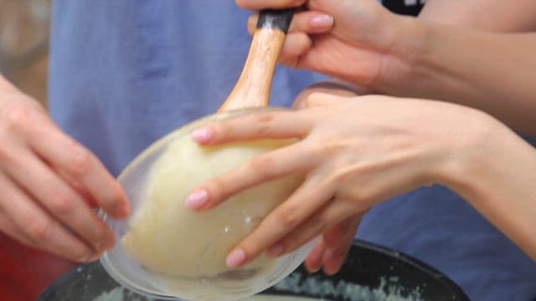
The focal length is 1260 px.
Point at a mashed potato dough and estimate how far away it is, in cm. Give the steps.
Location: (203, 230)
Edge pixels: (133, 258), (291, 141)
Span in pixels = sqrt((291 - 133)^2 + (258 - 141)^2) = 197 px
True span: about 11.2 cm
Distance = focal length * true span / span in pixels = 1260 * 11.2 / 197 = 71.6 cm
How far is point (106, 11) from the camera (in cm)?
99.0
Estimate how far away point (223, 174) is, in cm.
69.8
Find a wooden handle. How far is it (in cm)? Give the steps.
Location: (260, 62)
Edge pixels: (241, 108), (281, 10)
Span in pixels = sqrt((281 - 241)^2 + (108 - 10)^2) = 106 px
True span: about 6.6 cm
Distance = focal length * true span / span in pixels = 1260 * 6.6 / 106 = 78.5 cm
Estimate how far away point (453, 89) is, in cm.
87.1
